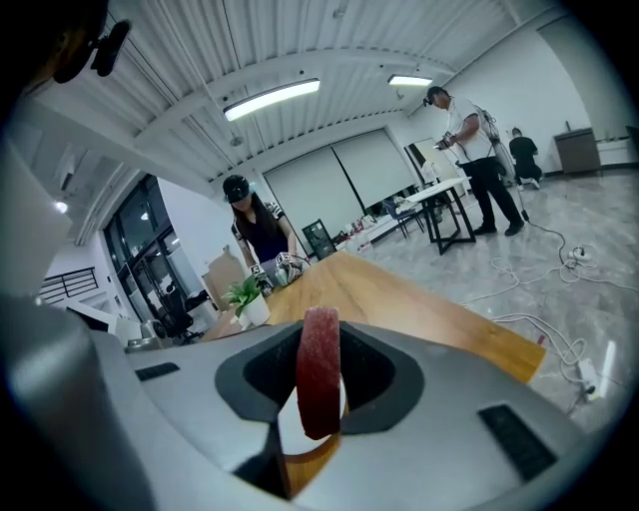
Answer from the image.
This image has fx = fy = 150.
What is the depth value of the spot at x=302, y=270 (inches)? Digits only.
37.7
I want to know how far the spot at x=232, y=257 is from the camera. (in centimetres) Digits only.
305.9
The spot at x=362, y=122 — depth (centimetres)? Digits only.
308.3
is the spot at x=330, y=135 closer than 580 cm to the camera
Yes.
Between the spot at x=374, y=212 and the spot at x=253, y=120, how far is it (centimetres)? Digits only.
328.2
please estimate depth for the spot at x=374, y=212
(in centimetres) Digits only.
372.2
